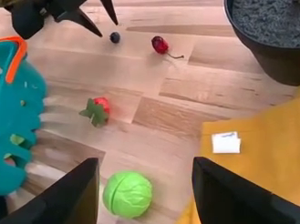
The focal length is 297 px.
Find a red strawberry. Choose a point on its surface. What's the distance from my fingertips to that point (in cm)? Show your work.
Where the fingertips would meet: at (150, 169), depth ≈ 10.9 cm
Red strawberry: at (96, 109), depth ≈ 37.0 cm
Forward = object depth - fingertip depth = 37.0 - 10.9 = 26.1 cm
Right of the fingertips ≈ -4.3 cm
Down from the fingertips ≈ -3.0 cm
Straight-line distance = sqrt(forward^2 + right^2 + down^2) = sqrt(26.1^2 + (-4.3)^2 + (-3.0)^2) = 26.6 cm
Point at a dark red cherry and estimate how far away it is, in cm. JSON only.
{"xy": [161, 44], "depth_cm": 38.2}
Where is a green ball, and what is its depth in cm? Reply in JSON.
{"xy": [127, 193], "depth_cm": 29.8}
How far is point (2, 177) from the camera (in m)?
0.374
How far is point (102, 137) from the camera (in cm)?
38.7
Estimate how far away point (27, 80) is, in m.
0.420
